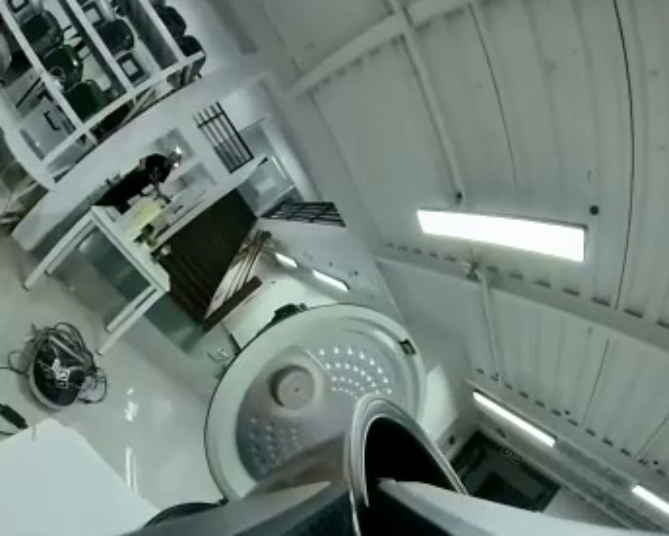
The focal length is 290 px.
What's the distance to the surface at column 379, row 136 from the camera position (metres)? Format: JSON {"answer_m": 2.59}
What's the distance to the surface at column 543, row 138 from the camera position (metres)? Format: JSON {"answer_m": 1.45}
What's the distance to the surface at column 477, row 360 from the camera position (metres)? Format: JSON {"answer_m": 3.55}
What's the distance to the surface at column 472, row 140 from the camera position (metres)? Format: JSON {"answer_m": 1.87}
